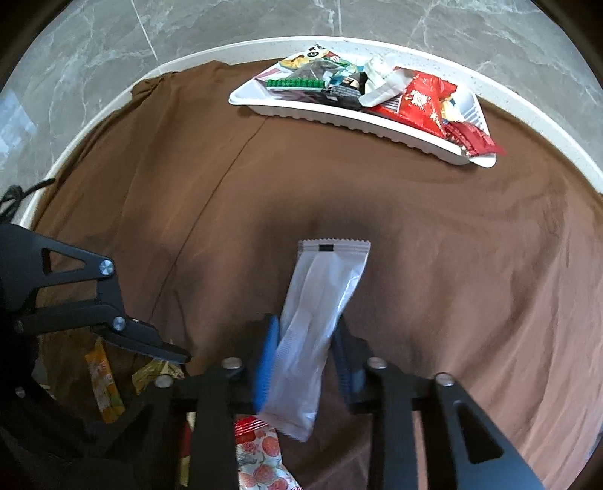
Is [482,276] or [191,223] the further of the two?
[191,223]

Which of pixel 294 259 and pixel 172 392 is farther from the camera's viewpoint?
pixel 294 259

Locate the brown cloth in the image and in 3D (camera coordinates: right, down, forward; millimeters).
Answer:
[452, 264], at (101, 3, 132)

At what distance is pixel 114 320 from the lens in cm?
6.7

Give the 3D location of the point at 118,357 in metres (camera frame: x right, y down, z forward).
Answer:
(-0.143, 0.076, 0.126)

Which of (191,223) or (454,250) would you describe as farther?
(191,223)

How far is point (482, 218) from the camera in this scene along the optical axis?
0.465ft

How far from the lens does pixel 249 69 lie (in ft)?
0.93

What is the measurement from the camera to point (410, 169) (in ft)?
0.54

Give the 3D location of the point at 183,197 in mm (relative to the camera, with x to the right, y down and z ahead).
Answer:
(-105, -55, 179)

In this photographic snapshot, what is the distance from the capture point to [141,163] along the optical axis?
8.32 inches

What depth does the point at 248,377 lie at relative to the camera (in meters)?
0.07

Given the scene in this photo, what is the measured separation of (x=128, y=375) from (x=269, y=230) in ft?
0.52

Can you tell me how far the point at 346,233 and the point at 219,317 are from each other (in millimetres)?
97

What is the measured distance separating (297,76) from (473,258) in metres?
0.23

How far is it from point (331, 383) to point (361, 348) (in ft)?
0.14

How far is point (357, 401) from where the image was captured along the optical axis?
6.4 centimetres

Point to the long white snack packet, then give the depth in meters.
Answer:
[320,313], 0.107 meters

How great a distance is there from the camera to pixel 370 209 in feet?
0.51
